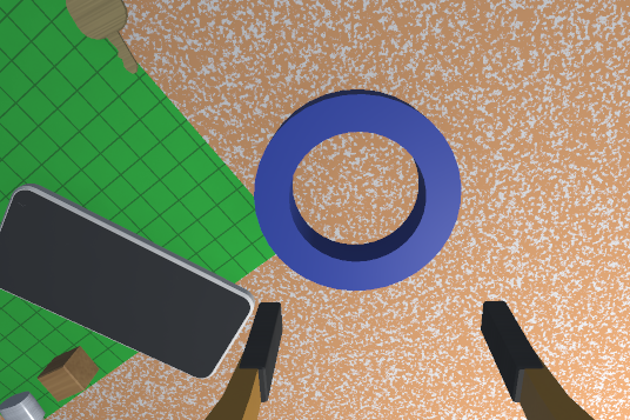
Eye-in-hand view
Question: left or right for the plug
Answer: left

Question: Distance of the plug from the lens? In centimeters, please. Number only.
Answer: 32.0

Question: Distance between end-effector fingertips and the cube? In centimeters, please. Number only.
Answer: 25.2

Question: What left/right and up/down correction puts the key dead ahead of the jaws? In centimeters, please.
Answer: 14.0 to the left, then 8.8 up

Question: Looking through the gripper camera, what's the vertical distance between the gripper's aim line and the plug? In centimeters, please.
Answer: 15.8 down

Question: how far r the fingers from the roll of tape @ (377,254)
In centimeters, please. Number only.
Answer: 12.7

Question: Say whether point (100,370) is left of the gripper. Reply YES or NO.
Answer: YES

